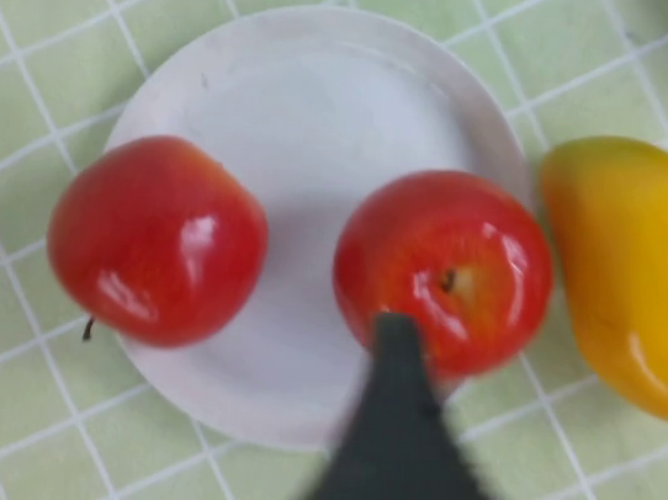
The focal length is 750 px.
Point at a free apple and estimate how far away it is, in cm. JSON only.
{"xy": [158, 235], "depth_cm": 25.4}
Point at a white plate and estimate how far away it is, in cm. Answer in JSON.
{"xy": [319, 102], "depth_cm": 32.3}
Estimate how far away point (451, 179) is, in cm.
26.0
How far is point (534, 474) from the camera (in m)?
0.319
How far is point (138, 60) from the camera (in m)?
0.332
